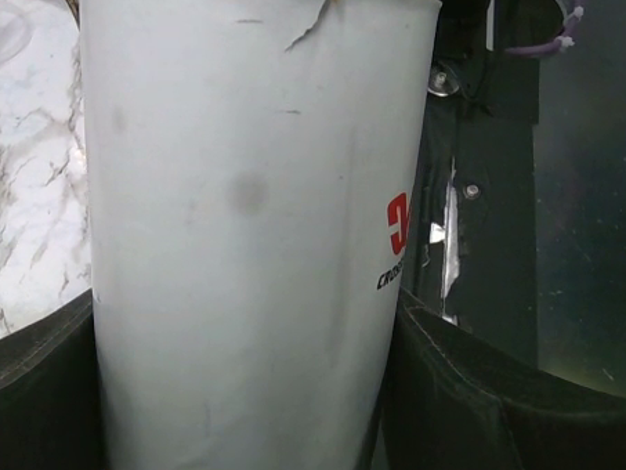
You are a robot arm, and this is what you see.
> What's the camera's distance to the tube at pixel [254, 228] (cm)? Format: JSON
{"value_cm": 7.7}
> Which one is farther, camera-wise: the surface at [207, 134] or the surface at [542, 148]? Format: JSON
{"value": "surface at [542, 148]"}
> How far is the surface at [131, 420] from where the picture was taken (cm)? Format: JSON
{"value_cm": 9.4}
